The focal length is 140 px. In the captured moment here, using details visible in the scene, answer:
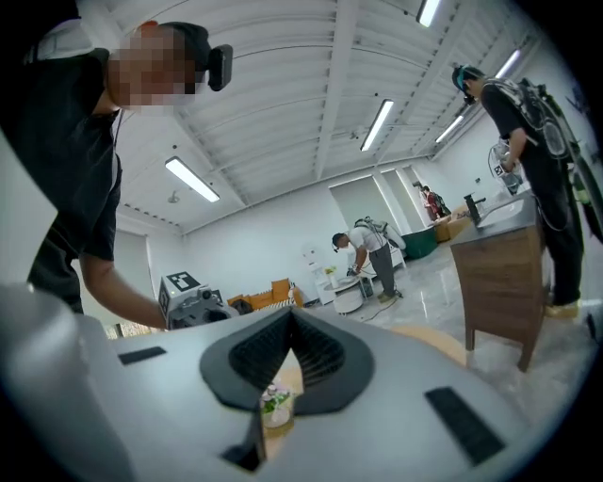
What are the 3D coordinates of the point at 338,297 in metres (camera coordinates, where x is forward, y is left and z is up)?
(2.274, -0.724, -1.025)

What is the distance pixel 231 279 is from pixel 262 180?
2.416 meters

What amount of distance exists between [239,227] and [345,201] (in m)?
2.787

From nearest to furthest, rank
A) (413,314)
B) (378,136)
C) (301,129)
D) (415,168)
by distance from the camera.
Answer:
(413,314), (301,129), (378,136), (415,168)

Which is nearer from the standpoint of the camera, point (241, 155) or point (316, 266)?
point (241, 155)

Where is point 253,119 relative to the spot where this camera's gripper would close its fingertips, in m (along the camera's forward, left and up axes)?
(1.448, 0.575, 1.690)

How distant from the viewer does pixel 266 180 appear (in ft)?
9.881

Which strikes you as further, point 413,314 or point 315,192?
point 315,192

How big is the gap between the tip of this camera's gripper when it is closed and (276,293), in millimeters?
3084

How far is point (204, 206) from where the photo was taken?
2949 mm

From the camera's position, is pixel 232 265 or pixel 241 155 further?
pixel 232 265

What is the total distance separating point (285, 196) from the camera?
3.506m

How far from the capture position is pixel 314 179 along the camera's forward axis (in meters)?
3.430

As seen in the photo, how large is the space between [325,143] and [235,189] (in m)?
2.011

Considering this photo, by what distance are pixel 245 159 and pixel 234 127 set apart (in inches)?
24.70

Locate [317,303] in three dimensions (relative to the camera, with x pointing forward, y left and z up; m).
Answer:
(2.979, -0.458, -1.458)

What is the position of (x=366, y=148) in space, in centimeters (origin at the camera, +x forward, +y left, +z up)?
(247.2, -146.4, 187.8)

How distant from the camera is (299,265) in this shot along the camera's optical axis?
3.195m

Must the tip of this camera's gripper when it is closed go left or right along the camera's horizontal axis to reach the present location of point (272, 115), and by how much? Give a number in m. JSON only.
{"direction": "left", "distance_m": 0.325}

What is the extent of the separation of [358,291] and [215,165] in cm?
313.6

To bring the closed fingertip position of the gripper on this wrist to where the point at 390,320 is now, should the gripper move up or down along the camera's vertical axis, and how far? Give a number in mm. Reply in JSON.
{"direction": "down", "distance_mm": 906}

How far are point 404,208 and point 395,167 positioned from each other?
143.3cm

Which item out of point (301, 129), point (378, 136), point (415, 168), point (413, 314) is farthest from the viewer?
point (415, 168)

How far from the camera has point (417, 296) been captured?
148.5 cm

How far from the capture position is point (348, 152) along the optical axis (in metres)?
2.969

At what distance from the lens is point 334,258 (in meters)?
3.215

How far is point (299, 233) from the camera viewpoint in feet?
10.917
